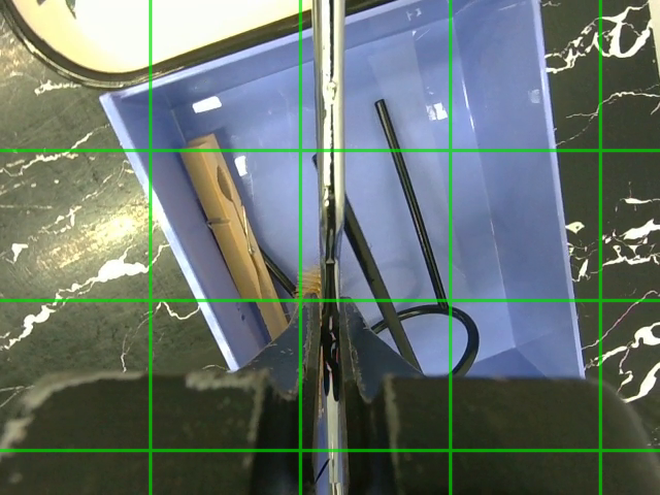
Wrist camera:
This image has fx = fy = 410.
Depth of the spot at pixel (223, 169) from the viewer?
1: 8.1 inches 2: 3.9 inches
1

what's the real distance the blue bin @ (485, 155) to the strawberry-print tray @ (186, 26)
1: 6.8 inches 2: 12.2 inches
1

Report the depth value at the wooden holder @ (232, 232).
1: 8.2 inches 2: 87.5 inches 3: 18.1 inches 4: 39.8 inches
1

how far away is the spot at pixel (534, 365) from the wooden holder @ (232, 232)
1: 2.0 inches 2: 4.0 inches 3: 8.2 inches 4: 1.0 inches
3

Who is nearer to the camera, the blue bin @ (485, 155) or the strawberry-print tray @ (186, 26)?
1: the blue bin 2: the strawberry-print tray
2

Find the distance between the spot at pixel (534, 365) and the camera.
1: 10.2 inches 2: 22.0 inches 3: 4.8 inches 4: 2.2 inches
1

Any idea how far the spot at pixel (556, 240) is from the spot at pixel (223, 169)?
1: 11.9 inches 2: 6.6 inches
2

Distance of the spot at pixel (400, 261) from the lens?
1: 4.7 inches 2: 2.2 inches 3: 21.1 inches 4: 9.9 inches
4

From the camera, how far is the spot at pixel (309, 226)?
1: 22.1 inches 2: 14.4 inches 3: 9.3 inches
3

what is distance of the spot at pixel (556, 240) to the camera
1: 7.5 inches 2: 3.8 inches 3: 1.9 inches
1

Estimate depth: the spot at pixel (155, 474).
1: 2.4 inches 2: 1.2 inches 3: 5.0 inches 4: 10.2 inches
2

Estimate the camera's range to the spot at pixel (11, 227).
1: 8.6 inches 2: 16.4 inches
1

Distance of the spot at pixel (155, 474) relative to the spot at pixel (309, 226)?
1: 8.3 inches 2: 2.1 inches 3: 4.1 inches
1

